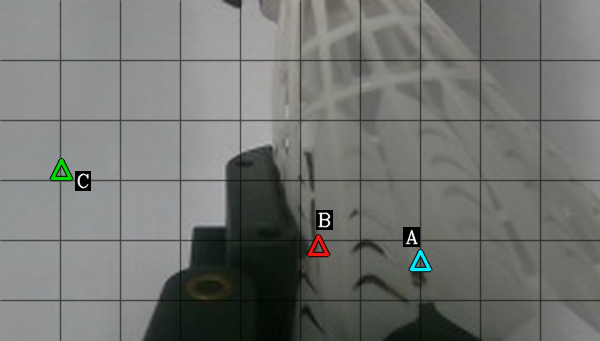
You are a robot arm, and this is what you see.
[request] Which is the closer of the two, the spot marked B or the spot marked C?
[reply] spot marked B
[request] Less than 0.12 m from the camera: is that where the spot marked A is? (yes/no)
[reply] yes
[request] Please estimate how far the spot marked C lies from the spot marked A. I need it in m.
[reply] 0.158
